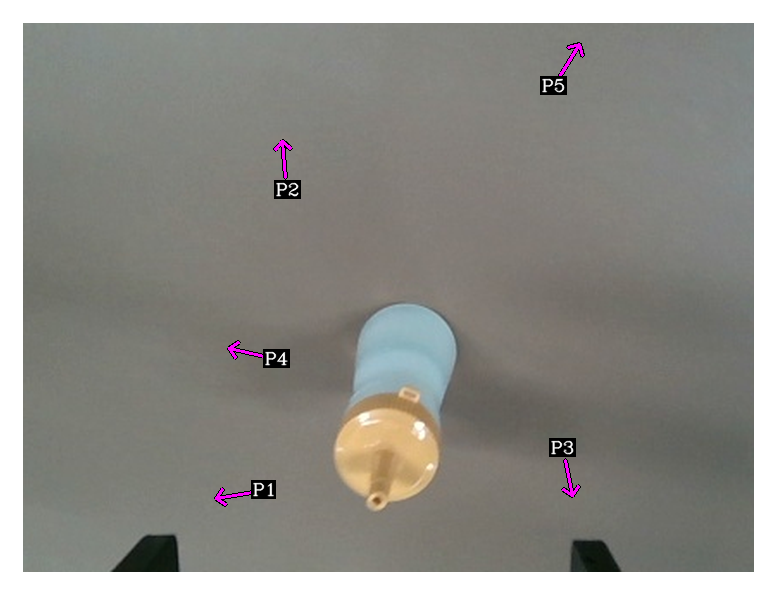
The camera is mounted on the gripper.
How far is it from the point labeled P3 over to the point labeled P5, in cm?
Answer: 32.7 cm
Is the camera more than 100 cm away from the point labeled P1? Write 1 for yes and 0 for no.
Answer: 0
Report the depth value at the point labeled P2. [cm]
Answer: 45.6 cm
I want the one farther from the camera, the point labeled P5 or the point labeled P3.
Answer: the point labeled P3
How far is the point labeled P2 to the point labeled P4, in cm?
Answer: 15.7 cm
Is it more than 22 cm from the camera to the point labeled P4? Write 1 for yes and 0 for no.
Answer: 1
